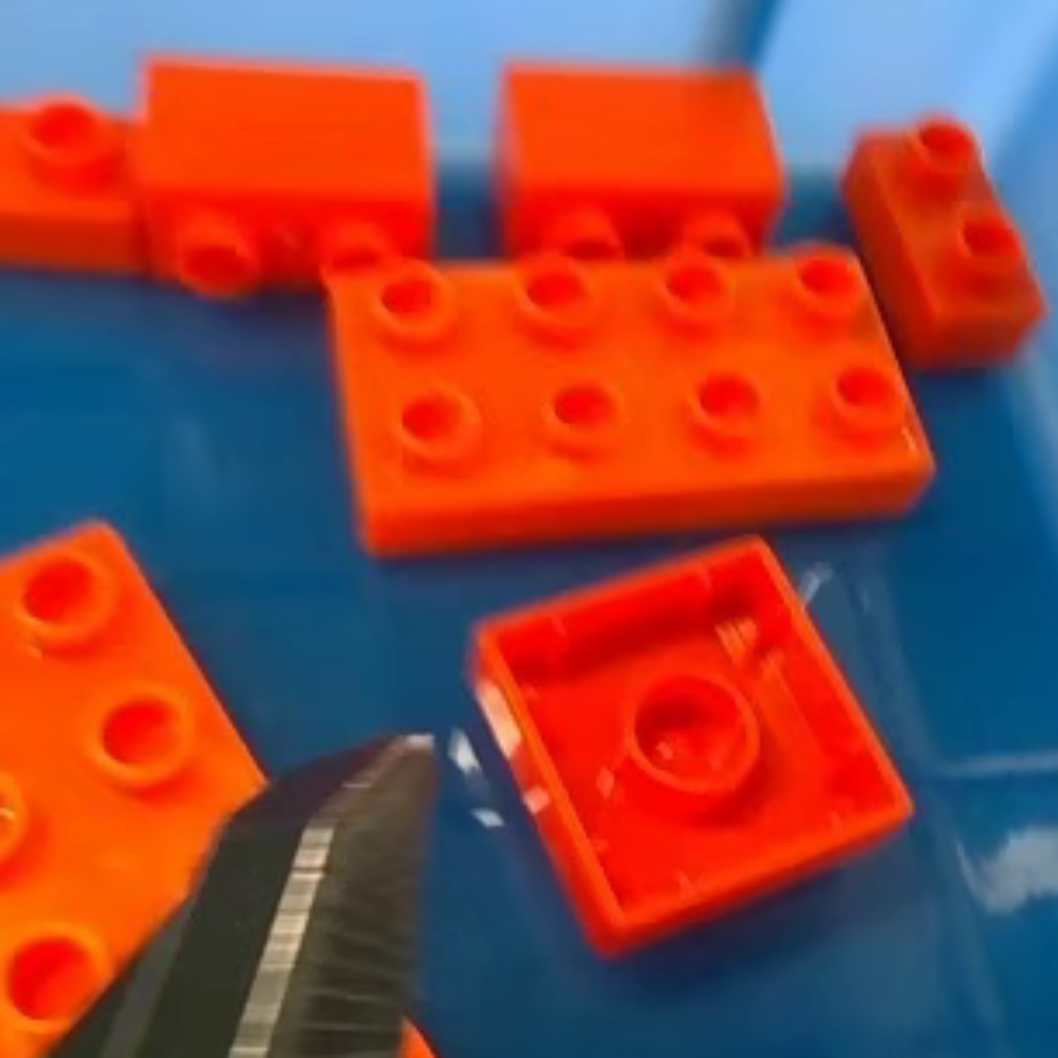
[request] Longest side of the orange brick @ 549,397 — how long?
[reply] 62 mm
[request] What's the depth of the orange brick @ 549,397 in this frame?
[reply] 144 mm
